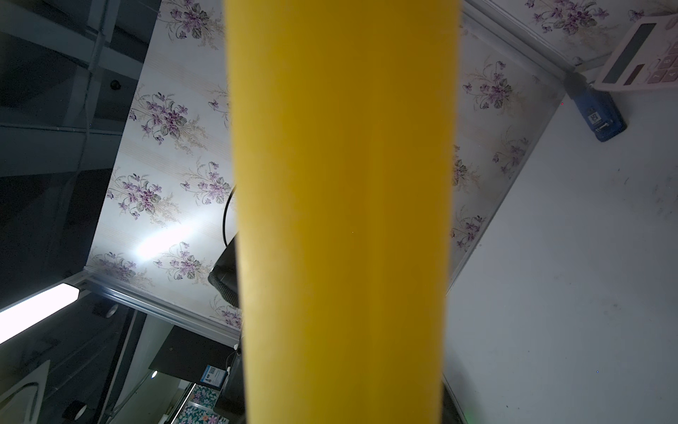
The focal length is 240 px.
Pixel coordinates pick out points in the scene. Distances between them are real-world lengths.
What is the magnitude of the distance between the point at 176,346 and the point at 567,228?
1.088m

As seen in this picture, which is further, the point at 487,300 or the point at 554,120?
the point at 554,120

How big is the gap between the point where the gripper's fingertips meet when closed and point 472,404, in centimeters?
52.3

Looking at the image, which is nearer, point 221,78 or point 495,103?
point 221,78

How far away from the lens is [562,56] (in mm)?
576

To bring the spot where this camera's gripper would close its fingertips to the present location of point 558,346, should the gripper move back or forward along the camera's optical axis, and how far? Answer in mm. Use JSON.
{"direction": "forward", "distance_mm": 269}

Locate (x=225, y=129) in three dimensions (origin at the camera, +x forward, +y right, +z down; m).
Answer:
(0.623, -0.305, -0.198)

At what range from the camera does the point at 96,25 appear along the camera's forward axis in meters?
1.778

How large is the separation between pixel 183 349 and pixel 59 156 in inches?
86.48

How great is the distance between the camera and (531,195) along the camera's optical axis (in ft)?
1.722

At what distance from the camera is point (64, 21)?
5.471 feet

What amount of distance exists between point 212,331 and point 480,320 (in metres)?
0.724

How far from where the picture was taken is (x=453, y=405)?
0.481 metres

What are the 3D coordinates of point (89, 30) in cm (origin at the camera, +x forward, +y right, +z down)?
(174.1, -185.2, -122.4)

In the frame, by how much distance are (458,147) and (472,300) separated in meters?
0.372

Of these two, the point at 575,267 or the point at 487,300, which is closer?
the point at 575,267

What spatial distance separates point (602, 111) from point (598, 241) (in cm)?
22.0

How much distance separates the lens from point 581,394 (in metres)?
0.318

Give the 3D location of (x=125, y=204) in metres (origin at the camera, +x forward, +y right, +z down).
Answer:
(0.648, -0.590, -0.014)

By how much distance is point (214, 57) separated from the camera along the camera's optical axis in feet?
1.923

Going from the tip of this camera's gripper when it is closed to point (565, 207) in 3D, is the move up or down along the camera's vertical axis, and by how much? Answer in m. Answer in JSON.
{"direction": "up", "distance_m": 0.056}

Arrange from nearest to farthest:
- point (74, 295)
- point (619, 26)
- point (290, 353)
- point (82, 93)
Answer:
point (290, 353) → point (619, 26) → point (74, 295) → point (82, 93)

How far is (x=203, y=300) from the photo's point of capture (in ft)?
2.351

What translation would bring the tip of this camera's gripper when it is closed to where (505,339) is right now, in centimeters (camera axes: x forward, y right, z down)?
(34.8, 30.5, 17.4)

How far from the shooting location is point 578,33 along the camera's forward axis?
51.2 centimetres

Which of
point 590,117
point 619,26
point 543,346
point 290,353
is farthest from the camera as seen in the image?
point 619,26

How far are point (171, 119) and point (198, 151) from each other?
0.306ft
